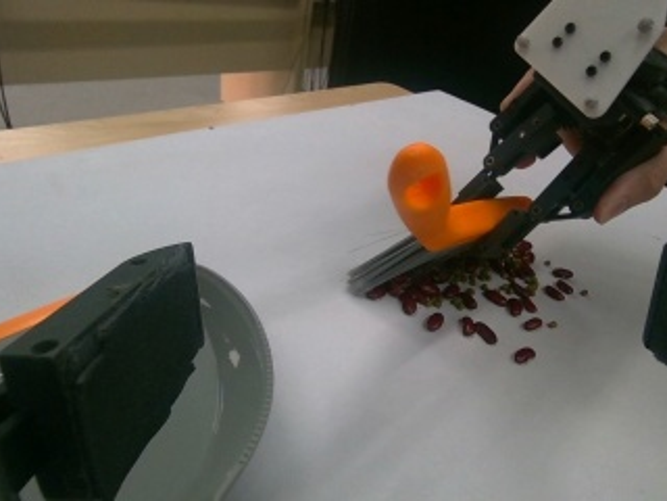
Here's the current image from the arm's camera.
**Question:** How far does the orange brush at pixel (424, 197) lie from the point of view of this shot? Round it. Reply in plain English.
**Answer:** Along the camera's viewing axis, the orange brush at pixel (424, 197) is 22 centimeters out.

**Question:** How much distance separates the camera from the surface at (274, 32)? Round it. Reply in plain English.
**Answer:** The estimated depth of the surface at (274, 32) from the camera is 170 centimeters.

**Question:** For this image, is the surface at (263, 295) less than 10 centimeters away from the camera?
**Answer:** No

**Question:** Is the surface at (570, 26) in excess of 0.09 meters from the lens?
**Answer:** Yes

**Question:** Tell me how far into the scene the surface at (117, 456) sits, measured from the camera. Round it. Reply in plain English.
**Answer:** The distance from the camera to the surface at (117, 456) is 7 centimeters.

